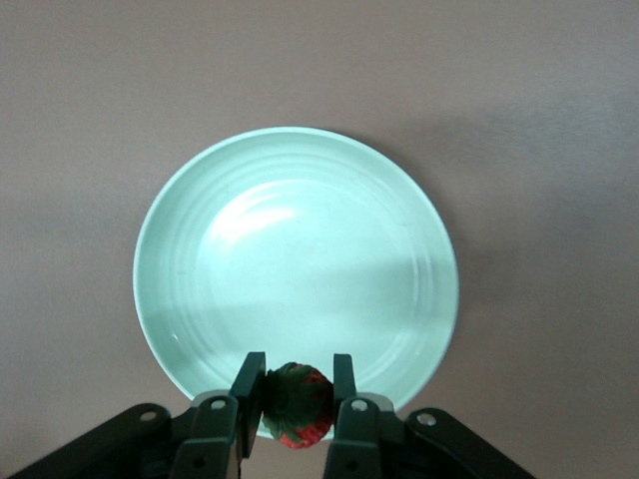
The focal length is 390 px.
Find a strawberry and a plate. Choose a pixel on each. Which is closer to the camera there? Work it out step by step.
Strawberry: at (298, 393), depth ≈ 14.3 cm
Plate: at (290, 244), depth ≈ 25.1 cm
Depths: 14.3 < 25.1
Closer: strawberry
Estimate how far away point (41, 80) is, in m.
0.249
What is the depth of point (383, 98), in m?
0.235
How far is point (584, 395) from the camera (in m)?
0.260
